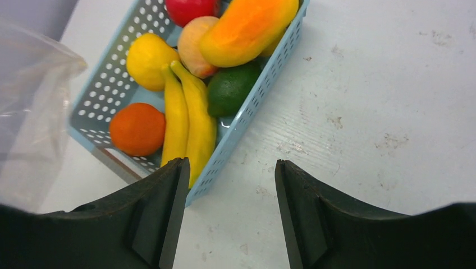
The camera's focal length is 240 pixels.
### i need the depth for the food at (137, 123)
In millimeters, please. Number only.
314

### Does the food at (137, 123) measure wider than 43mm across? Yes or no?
Yes

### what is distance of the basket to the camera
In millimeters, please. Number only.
359

